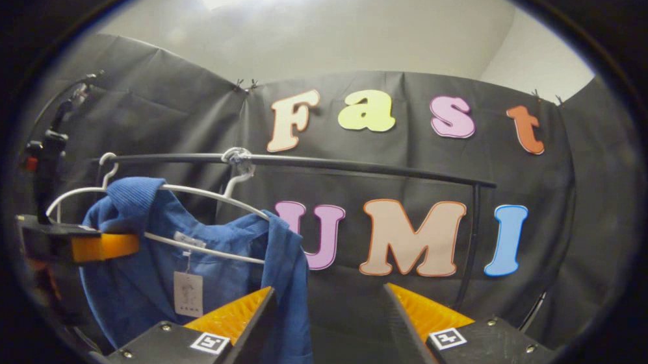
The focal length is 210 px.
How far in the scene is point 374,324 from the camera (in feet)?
1.808

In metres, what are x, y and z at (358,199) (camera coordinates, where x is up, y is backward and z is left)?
(-0.069, -0.712, -0.122)

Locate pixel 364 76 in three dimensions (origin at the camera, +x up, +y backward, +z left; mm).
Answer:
(649, -949, -211)

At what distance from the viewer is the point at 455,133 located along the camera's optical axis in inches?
27.09

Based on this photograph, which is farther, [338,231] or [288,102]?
[288,102]

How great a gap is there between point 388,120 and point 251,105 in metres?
0.831

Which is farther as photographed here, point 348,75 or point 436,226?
point 348,75

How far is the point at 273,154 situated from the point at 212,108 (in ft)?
1.657

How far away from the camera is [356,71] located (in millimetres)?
981

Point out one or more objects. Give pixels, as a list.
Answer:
- white hanger (195, 191)

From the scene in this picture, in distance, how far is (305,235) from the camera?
2.450 feet

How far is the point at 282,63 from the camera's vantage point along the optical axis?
1331mm

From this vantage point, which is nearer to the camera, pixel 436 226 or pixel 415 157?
pixel 436 226

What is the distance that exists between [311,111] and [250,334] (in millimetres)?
1009

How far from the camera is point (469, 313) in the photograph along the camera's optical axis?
1.462ft

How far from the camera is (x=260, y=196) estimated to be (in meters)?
0.882

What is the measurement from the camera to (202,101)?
88.9 cm

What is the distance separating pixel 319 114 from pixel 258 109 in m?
0.424
